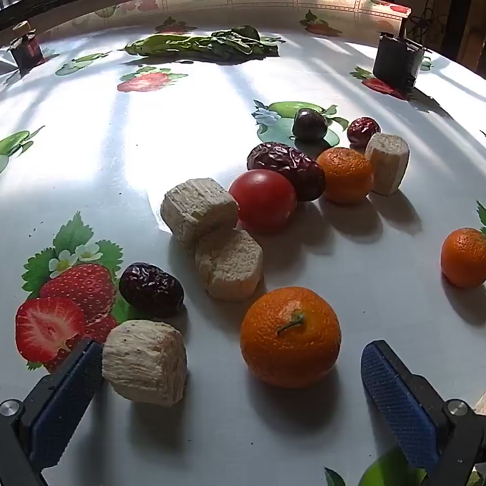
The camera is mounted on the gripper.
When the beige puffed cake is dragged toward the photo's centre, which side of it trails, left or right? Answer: left
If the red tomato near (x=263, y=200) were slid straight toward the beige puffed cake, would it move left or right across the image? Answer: left
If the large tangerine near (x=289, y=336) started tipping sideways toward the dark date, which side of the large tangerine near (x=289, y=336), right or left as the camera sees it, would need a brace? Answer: left
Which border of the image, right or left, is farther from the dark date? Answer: right
